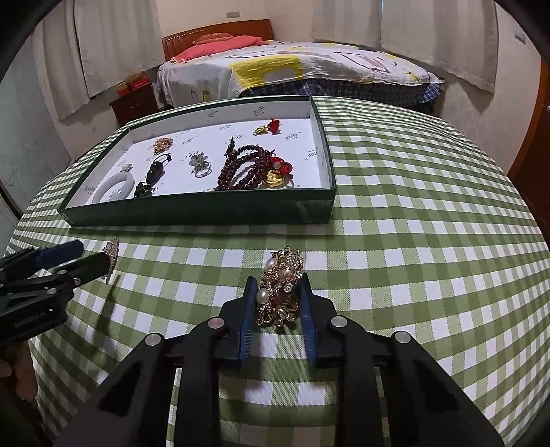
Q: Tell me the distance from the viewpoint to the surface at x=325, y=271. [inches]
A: 5.3 in
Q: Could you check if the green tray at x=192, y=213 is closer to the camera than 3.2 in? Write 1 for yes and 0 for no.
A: 0
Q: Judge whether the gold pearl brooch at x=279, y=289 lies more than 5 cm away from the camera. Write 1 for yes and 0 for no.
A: 1
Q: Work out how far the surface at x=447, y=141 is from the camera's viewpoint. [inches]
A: 9.9 in
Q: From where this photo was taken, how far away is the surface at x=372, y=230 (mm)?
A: 150 mm
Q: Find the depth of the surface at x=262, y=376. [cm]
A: 9.5 cm
